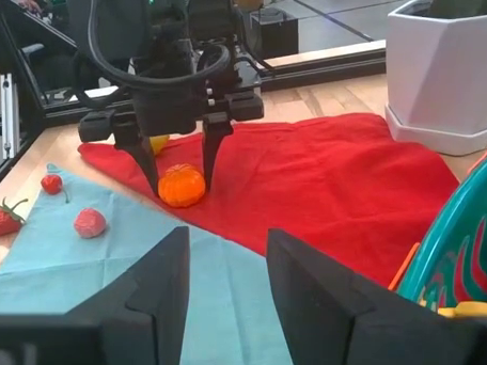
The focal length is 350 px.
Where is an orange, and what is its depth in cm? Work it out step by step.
Location: (182, 184)
Edge pixels: (158, 185), (205, 185)
Size in pixels = 205 - 158 = 47 px
True size ≈ 5.1 cm
Depth = focal length · true size / size in pixels = 350 · 5.1 / 47 = 38.0 cm
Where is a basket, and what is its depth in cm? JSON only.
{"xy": [471, 256], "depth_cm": 22.6}
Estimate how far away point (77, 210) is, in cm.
40.9
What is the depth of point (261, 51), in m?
2.41
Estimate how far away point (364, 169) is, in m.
0.37
